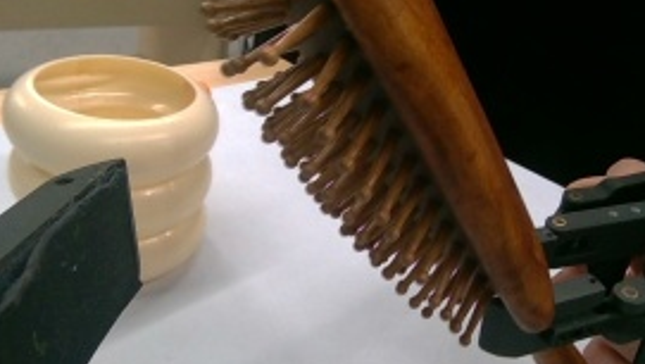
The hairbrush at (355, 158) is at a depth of 10.8 cm.
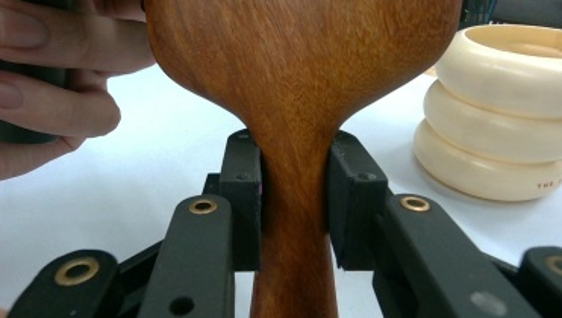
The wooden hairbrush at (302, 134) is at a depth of 9.2 cm.
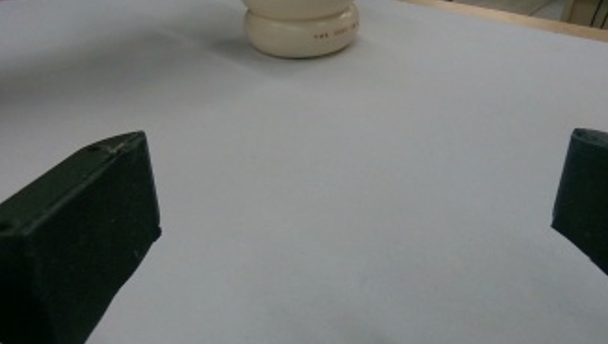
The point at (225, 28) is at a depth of 41.1 cm.
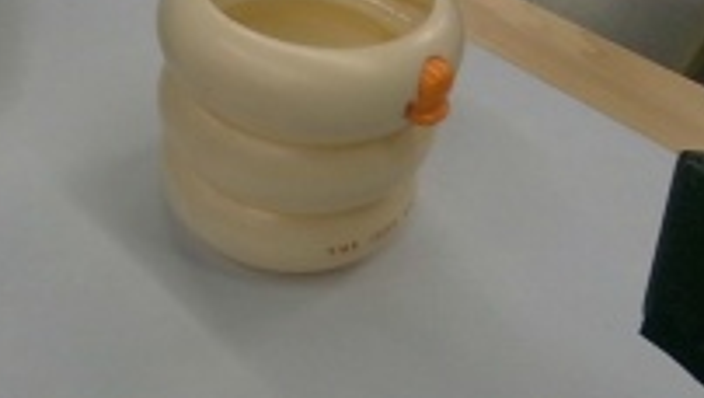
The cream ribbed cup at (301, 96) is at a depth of 22.4 cm.
